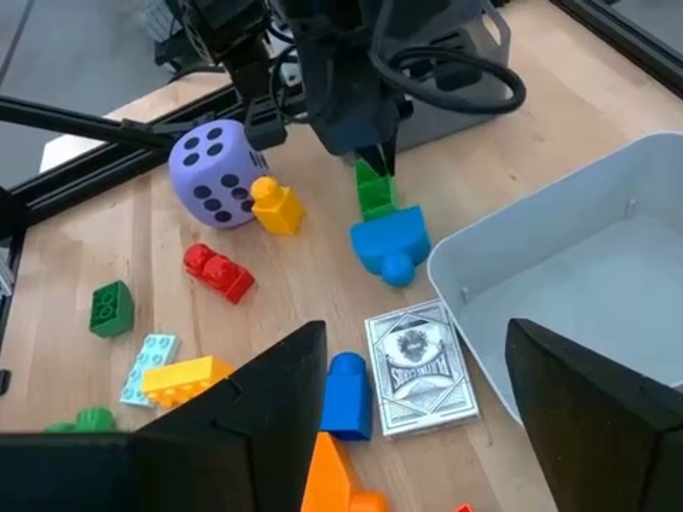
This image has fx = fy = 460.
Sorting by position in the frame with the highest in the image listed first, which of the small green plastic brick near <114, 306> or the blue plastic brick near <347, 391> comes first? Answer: the small green plastic brick
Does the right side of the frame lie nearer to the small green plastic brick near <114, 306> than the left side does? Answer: no
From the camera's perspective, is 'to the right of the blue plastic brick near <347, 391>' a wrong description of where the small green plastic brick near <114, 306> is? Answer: yes
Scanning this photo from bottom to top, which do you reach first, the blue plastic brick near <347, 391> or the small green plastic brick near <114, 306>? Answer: the blue plastic brick
